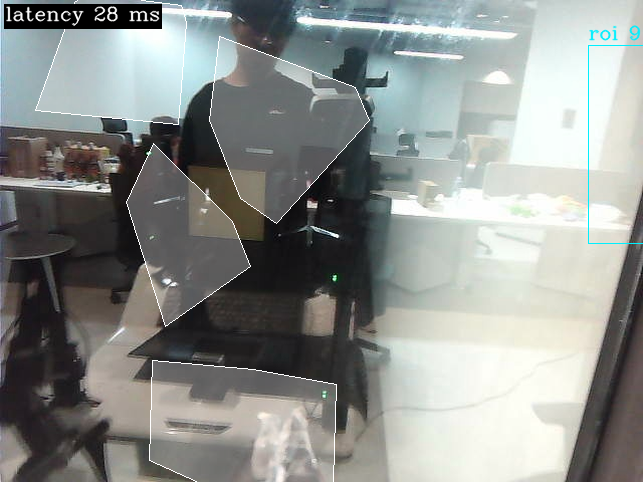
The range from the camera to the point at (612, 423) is 31.2 cm.
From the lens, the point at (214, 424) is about 102.1 cm away.
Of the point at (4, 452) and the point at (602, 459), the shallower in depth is the point at (602, 459).
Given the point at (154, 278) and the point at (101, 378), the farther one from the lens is the point at (154, 278).
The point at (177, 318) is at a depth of 139.3 cm.
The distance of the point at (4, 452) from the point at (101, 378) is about 25.7 cm.
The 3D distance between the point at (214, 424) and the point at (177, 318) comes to 45.7 cm.
